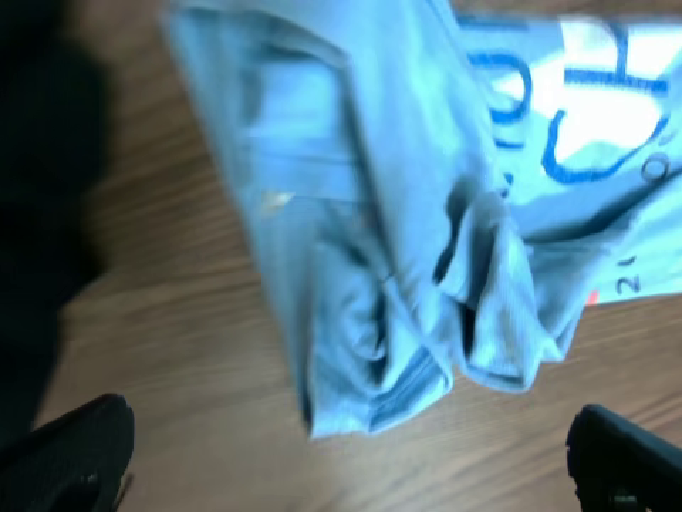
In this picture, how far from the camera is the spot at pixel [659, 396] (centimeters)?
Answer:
29.8 cm.
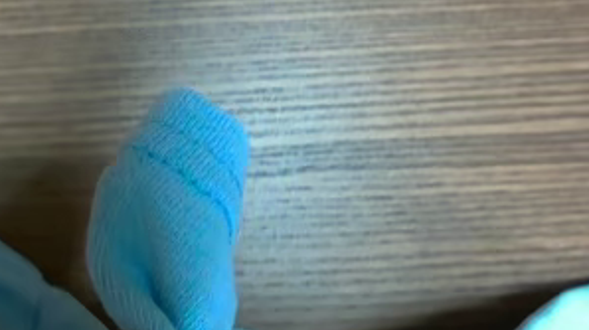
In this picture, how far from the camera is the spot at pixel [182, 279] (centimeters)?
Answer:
9.6 cm.
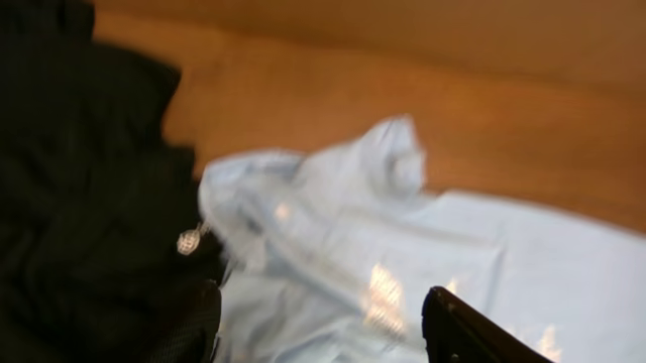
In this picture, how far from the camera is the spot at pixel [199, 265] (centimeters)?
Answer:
30.8 cm.
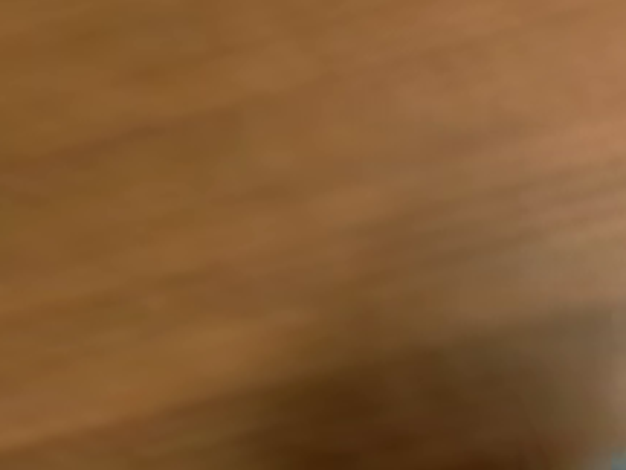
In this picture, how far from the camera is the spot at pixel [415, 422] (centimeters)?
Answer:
12.6 cm.
